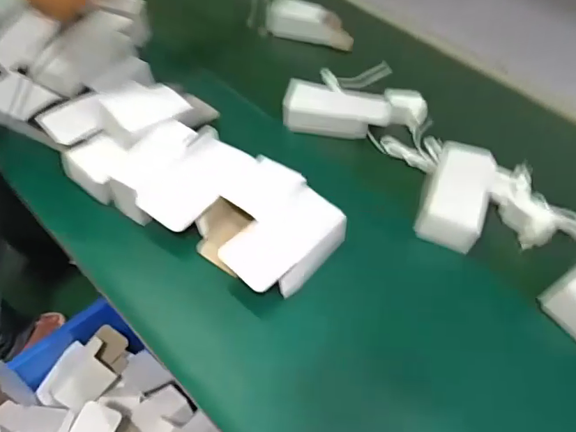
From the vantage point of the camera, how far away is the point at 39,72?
61.7cm

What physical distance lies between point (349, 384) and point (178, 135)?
1.354ft

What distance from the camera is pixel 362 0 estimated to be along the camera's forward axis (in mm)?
1130

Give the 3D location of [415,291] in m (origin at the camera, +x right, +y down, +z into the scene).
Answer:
(0.180, 0.106, 0.675)

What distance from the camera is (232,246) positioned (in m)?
0.52

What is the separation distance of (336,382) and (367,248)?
0.20m

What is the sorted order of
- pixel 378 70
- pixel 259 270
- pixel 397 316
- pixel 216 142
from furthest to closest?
1. pixel 378 70
2. pixel 397 316
3. pixel 216 142
4. pixel 259 270

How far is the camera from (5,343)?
1089 millimetres

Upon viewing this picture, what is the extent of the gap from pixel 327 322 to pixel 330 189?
203mm

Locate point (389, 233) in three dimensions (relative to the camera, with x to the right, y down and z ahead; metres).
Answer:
(0.149, 0.025, 0.706)

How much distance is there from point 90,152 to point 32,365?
510 mm

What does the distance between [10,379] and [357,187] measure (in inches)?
26.49

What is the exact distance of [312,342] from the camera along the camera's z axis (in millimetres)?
712

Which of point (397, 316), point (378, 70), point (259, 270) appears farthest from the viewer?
point (378, 70)

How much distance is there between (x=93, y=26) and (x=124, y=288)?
14.50 inches

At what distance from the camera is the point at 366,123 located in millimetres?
699

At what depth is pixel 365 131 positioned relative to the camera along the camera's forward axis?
702 millimetres

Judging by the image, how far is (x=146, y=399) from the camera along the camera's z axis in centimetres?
87.8

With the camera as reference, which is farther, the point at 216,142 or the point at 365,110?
the point at 365,110

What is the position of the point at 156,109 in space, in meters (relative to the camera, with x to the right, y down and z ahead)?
(-0.164, -0.134, 0.600)

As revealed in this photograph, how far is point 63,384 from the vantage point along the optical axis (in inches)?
34.26

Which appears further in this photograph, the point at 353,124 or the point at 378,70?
the point at 378,70

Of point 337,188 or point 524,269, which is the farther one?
point 337,188
